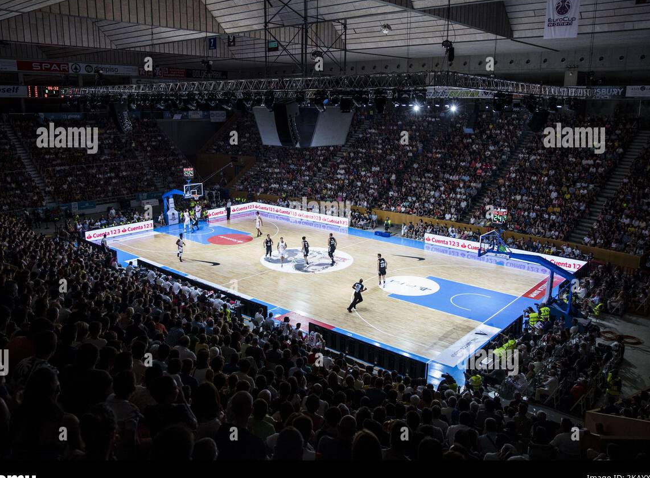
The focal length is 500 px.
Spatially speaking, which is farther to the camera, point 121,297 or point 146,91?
point 146,91

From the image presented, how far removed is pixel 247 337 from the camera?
11.1 m

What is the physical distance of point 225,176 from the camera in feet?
154

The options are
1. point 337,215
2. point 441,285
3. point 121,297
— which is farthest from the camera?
point 337,215

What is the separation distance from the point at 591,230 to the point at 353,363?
17712mm

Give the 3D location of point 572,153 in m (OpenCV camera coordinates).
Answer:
(14.69, -5.06, 30.11)

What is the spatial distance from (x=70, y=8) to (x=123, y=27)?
19.4 feet

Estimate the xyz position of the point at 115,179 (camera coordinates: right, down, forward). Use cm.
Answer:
(-1567, -444, 3747)

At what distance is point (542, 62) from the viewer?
29195 mm

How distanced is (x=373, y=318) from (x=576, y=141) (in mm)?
20374

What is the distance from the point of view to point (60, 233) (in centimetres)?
2611

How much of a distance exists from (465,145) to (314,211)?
445 inches

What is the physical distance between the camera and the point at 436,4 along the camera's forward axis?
16.8 m

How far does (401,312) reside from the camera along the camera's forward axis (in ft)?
61.3

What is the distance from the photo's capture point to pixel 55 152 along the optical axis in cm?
3642

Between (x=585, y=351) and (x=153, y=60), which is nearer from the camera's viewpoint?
(x=585, y=351)

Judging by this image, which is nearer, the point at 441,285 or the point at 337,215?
the point at 441,285

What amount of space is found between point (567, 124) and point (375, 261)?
1591cm

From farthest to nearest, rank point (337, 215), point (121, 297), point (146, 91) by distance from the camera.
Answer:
point (337, 215)
point (146, 91)
point (121, 297)

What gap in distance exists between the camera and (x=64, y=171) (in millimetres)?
35530

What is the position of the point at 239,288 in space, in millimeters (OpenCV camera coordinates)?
(-3536, 2055, 20746)

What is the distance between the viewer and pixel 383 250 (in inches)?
1086

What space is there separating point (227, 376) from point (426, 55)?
95.8ft
